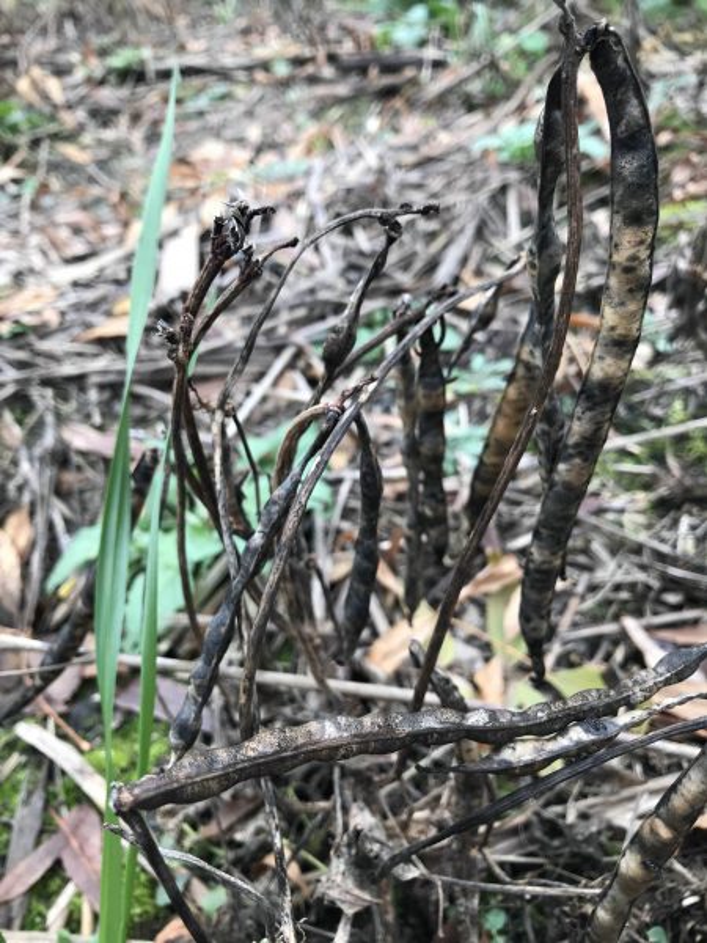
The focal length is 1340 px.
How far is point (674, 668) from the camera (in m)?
0.263
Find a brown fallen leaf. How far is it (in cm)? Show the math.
Pixel: (82, 851)
Edges: (77, 807), (96, 910)
Size in pixels = sqrt((96 - 77)**2 + (910 - 807)**2) = 105 px
Physical size ~ 2.9 cm
Distance = focal length * physical size / size in pixels = 1340 * 2.9 / 105 = 37.0 cm
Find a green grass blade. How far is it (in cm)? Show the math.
Pixel: (146, 670)
Edges: (123, 939), (165, 443)
Size in pixels = sqrt((165 - 123)**2 + (939 - 443)**2) = 498 px
Physical size ~ 10.4 cm
Distance = focal length * physical size / size in pixels = 1340 * 10.4 / 498 = 28.0 cm
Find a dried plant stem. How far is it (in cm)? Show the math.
Pixel: (549, 365)
Edges: (417, 709), (572, 25)
Size in pixels = sqrt((572 - 417)**2 + (709 - 25)**2) = 701 px
Physical size ~ 13.8 cm
Distance = focal length * physical size / size in pixels = 1340 * 13.8 / 701 = 26.4 cm
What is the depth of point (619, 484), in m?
0.462
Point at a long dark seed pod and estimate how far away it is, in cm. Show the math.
Pixel: (610, 338)
Edges: (539, 673), (619, 36)
Size in pixels = sqrt((619 - 539)**2 + (673 - 36)**2) = 642 px
Physical size ~ 12.8 cm
Distance = focal length * physical size / size in pixels = 1340 * 12.8 / 642 = 26.7 cm
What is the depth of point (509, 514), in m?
0.457
